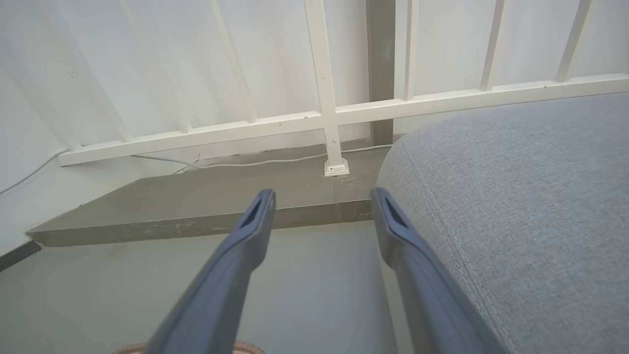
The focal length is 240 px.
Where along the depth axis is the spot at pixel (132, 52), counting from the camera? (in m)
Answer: 0.746 m from the camera.
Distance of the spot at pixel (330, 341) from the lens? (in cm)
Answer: It's roughly 42.8 cm from the lens.
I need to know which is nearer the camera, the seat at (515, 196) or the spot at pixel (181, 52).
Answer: The seat at (515, 196), by the look of it.
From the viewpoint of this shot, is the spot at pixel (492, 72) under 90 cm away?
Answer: yes
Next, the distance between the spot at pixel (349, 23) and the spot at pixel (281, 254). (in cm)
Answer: Around 68.7 cm, point to point.
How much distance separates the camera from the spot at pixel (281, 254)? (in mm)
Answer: I'd estimate 595 mm.
